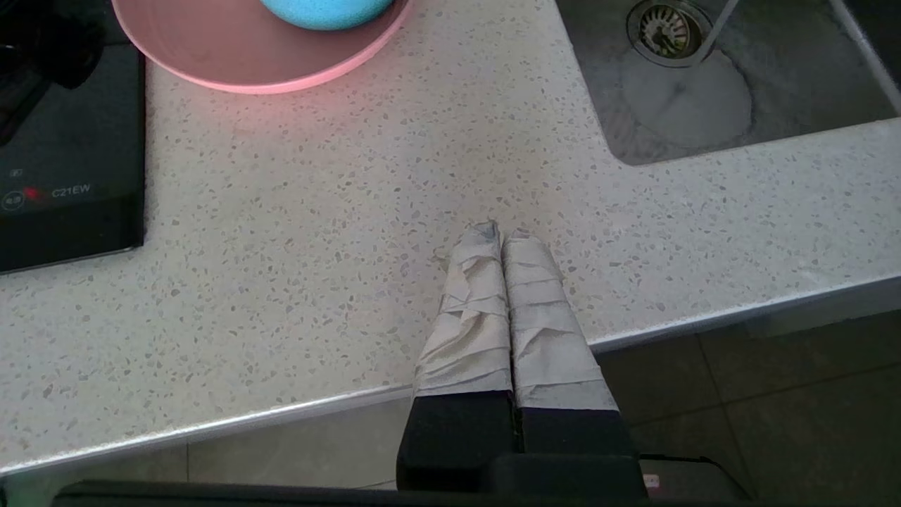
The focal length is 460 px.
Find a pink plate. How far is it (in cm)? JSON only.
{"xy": [220, 41], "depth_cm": 30.7}
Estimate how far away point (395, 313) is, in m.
0.26
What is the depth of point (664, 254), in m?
0.27
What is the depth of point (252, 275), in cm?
26.9
